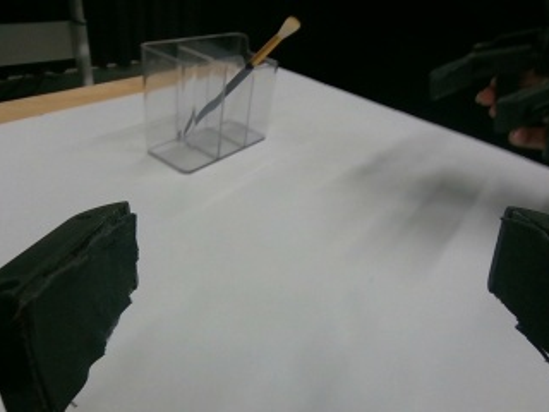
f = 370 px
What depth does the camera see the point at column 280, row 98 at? approximately 54.6 cm
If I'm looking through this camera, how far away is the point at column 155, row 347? approximately 20.4 cm
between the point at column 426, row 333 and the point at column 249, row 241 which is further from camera the point at column 249, row 241
